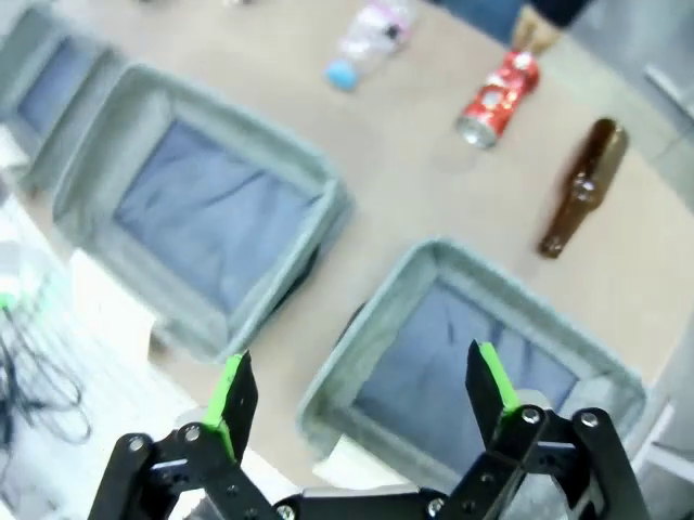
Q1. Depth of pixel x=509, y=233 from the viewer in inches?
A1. about 16.3 in

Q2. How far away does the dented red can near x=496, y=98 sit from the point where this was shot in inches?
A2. about 15.1 in

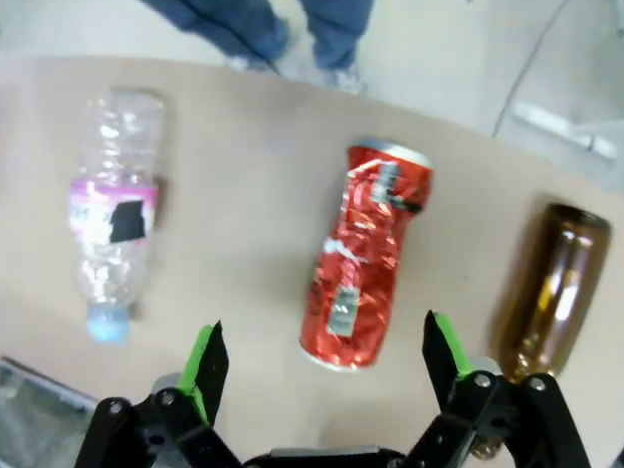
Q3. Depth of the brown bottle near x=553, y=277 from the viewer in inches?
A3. about 7.6 in

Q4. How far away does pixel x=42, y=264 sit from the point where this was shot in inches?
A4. about 10.2 in

